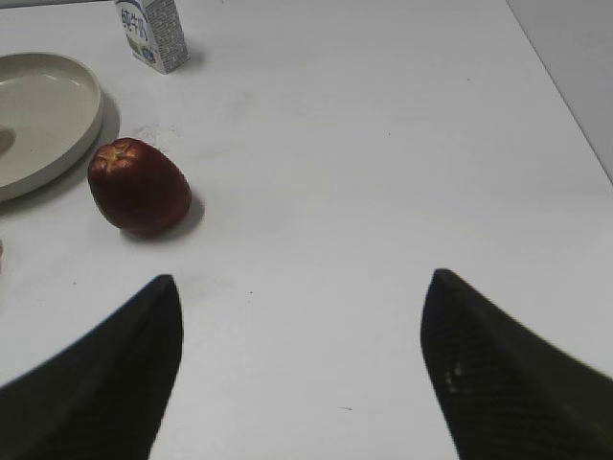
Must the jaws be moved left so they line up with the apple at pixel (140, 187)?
yes

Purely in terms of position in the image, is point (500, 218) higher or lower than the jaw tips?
higher

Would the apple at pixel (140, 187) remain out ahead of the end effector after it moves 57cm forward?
no

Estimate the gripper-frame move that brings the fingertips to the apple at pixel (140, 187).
12.2cm left; 6.0cm down; 24.3cm forward

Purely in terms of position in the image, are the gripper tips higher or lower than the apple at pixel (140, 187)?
lower

